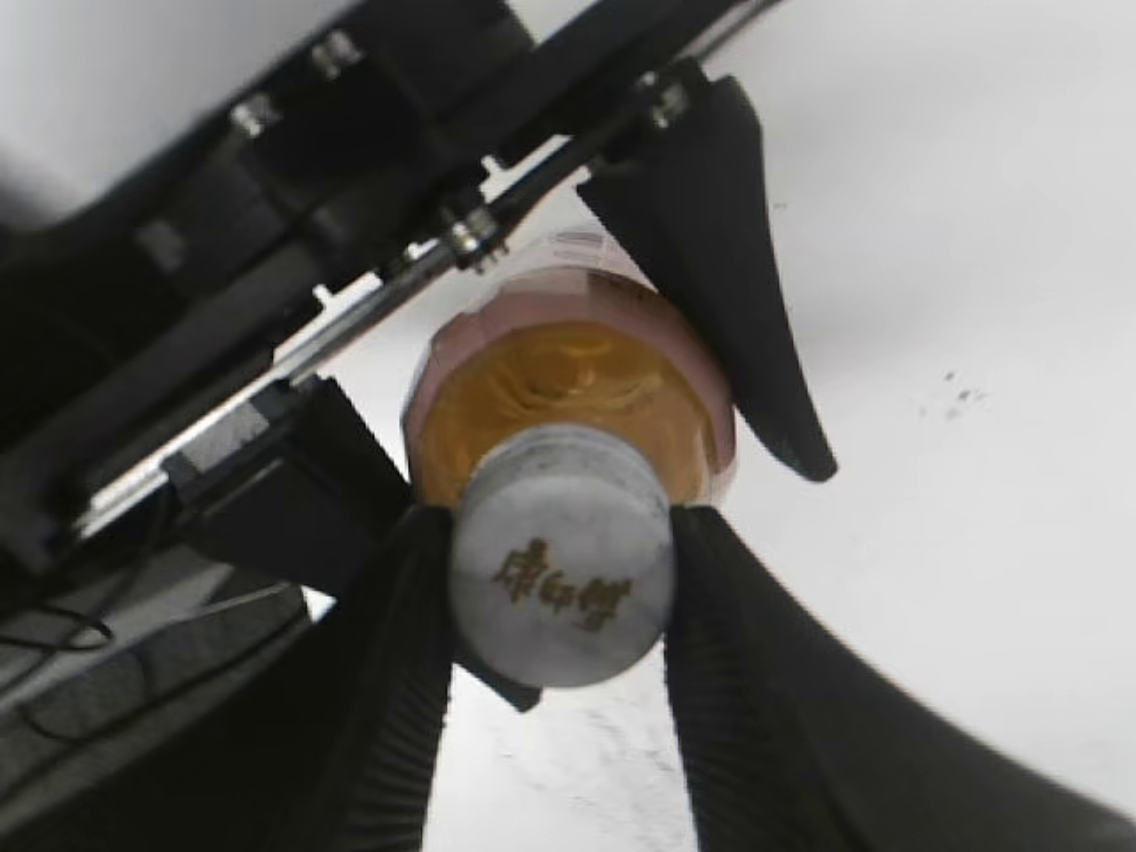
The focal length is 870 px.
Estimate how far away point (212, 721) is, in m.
0.072
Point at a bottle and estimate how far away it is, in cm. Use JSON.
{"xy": [570, 409], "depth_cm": 14.0}
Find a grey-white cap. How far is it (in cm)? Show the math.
Pixel: (561, 560)
Opposite edges: (561, 425), (561, 686)
Size in pixels = 686 - 425 = 261 px
Actual size ≈ 3.4 cm
Distance from the camera = focal length * actual size / size in pixels = 870 * 3.4 / 261 = 11.3 cm
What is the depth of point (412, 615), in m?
0.094
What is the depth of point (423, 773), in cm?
10.2
